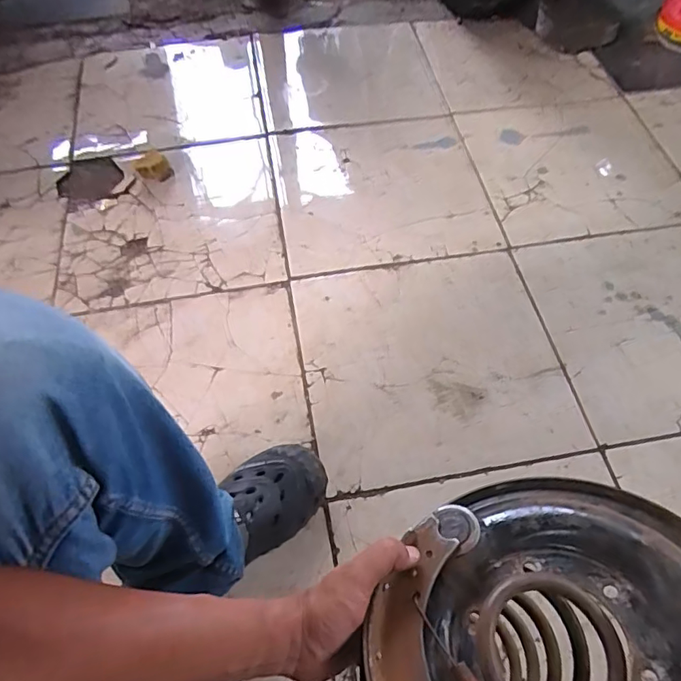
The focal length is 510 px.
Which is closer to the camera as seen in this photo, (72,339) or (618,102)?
(72,339)

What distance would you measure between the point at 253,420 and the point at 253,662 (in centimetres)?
46.3

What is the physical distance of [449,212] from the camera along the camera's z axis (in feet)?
3.31

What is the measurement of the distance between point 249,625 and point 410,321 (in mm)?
606

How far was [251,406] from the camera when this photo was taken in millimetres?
788

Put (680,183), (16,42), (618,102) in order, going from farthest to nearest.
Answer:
(16,42)
(618,102)
(680,183)

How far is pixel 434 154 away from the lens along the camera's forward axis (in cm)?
110.7

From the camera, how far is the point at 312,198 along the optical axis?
1064mm

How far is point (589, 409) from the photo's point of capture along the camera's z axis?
75.7 centimetres

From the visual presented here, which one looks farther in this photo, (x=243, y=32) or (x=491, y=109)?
(x=243, y=32)

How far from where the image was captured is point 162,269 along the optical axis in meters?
0.95

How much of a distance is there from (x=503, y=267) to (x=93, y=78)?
987 millimetres

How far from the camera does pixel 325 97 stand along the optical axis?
1213mm

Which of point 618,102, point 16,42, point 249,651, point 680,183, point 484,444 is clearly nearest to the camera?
point 249,651

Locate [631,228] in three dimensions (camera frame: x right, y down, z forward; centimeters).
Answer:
(54.6, -20.3, 96.5)

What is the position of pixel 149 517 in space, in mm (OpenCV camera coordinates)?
(-157, 149, 421)

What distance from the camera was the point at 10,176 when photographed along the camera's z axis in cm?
109.3

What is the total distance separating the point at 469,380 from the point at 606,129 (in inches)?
27.25

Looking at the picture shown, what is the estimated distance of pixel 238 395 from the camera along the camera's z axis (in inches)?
31.50

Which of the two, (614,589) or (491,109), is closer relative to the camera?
(614,589)

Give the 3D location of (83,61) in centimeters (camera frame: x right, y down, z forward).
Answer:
(-56.1, -60.2, 123.1)

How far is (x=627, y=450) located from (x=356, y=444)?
0.40 m

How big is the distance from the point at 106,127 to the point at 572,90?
104.1 centimetres
